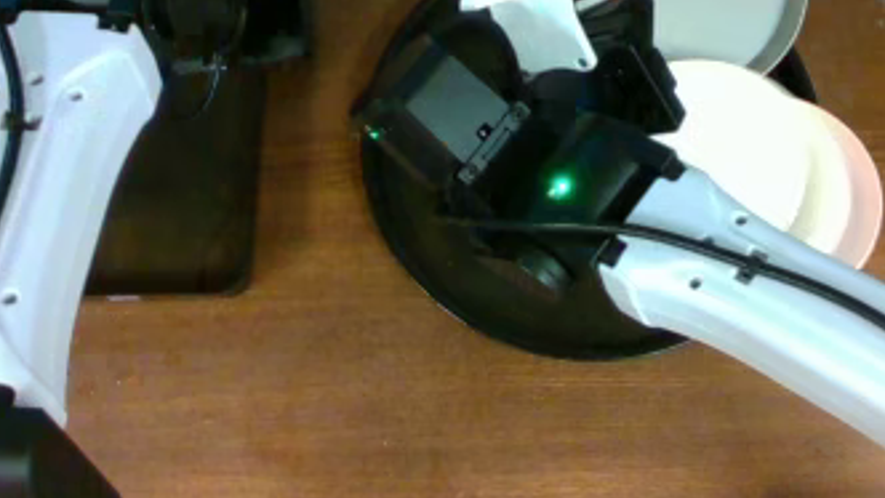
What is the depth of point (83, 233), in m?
0.500
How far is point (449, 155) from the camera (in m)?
0.585
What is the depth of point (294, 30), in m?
0.718
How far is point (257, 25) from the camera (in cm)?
71.2
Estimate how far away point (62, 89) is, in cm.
50.6
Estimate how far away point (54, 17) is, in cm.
52.8
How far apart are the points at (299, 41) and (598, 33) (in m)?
0.183
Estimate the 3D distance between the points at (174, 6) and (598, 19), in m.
0.230
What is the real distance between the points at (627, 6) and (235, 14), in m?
0.223
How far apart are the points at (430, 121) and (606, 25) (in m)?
0.138
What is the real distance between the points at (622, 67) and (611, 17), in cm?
3.1
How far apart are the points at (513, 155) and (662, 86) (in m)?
0.110
